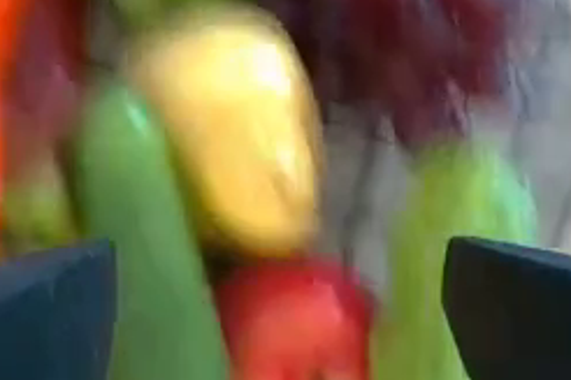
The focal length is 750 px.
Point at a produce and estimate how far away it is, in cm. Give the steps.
Position in the image: (214, 68)
Opposite edges: (189, 14), (299, 249)
Span in the image = sqrt((299 - 189)**2 + (249 - 14)**2) = 259 px
Physical span ~ 8.1 cm
Distance from the camera = focal length * physical span / span in the image = 750 * 8.1 / 259 = 23.5 cm
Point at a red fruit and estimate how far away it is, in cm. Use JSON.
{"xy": [291, 304], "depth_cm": 23.4}
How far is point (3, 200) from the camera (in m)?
0.200
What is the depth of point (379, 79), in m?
0.240
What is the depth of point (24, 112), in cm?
21.0
